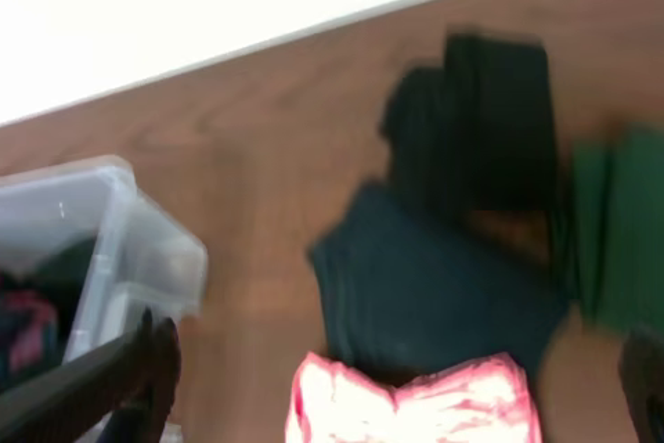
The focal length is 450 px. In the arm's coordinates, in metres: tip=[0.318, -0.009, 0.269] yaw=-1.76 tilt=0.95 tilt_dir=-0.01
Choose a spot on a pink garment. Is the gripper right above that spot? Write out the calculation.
Pink garment: pixel (468, 403)
Going straight down, the gripper lands at: (484, 412)
Offset right in the picture: about -0.010 m
Offset up in the picture: about 0.005 m
Picture right, in the arm's axes = (cos(yaw), sin(yaw)) = (cos(-1.76), sin(-1.76)) = (-0.188, -0.982)
Picture up, in the arm's axes = (-sin(yaw), cos(yaw)) = (0.982, -0.188)
Move = offset right * picture right + offset up * picture up = -0.010 * (-0.188, -0.982) + 0.005 * (0.982, -0.188) = (0.007, 0.009) m
Target = tip + move = (0.318, -0.009) + (0.007, 0.009) = (0.325, 0.000) m
Length of the move = sqrt(0.007^2 + 0.009^2) = 0.011 m
Lined up (within 0.02 m)? 0.011 < 0.02, so yes
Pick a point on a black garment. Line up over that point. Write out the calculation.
Black garment: pixel (435, 303)
Going straight down, the gripper lands at: (484, 412)
Offset right in the picture: about -0.033 m
Offset up in the picture: about 0.077 m
Picture right, in the arm's axes = (cos(yaw), sin(yaw)) = (cos(-1.76), sin(-1.76)) = (-0.188, -0.982)
Picture up, in the arm's axes = (-sin(yaw), cos(yaw)) = (0.982, -0.188)
Move = offset right * picture right + offset up * picture up = -0.033 * (-0.188, -0.982) + 0.077 * (0.982, -0.188) = (0.082, 0.018) m
Target = tip + move = (0.318, -0.009) + (0.082, 0.018) = (0.400, 0.009) m
Length of the move = sqrt(0.082^2 + 0.018^2) = 0.084 m
Lined up before the move (within 0.02 m)? 0.084 >= 0.02, so no
